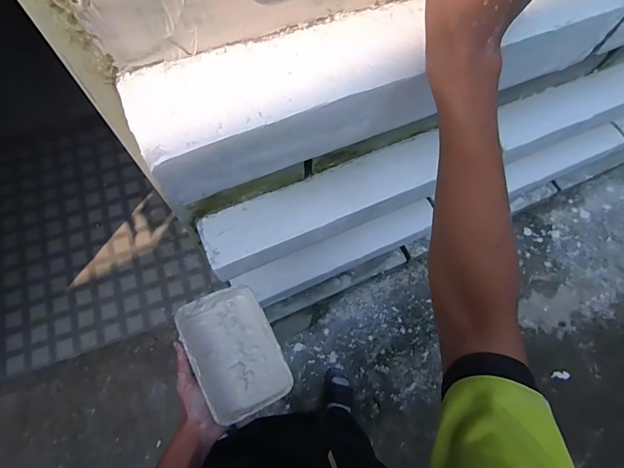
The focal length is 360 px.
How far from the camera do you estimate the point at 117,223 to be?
177.7 cm

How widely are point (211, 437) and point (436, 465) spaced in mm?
311

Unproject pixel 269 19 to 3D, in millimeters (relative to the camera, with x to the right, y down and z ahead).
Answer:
(-38, -194, 324)

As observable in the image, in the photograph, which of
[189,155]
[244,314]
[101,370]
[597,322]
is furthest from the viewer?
[597,322]

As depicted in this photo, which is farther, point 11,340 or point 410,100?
point 11,340

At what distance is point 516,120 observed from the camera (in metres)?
0.67

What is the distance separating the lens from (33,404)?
1391 mm

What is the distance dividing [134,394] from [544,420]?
5.090ft

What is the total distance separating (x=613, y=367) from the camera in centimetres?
156.3

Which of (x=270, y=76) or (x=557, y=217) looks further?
(x=557, y=217)

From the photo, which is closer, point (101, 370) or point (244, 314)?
point (244, 314)

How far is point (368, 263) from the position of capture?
3.673ft

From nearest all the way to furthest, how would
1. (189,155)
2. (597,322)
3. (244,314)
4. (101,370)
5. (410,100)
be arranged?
(189,155) < (410,100) < (244,314) < (101,370) < (597,322)

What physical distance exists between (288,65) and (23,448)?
176.2 centimetres

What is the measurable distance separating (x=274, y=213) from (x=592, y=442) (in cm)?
172.0

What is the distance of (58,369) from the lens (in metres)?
1.45

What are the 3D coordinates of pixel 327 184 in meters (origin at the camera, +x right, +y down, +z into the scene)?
(0.026, -0.083, 0.603)

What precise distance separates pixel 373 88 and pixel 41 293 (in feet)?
5.93

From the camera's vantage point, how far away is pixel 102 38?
275mm

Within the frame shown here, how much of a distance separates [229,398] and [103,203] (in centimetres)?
164.3

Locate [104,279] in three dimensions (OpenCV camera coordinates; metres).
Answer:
(-0.960, 0.212, 1.654)

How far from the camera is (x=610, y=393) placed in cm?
152.9

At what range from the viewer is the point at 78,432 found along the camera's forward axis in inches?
53.86
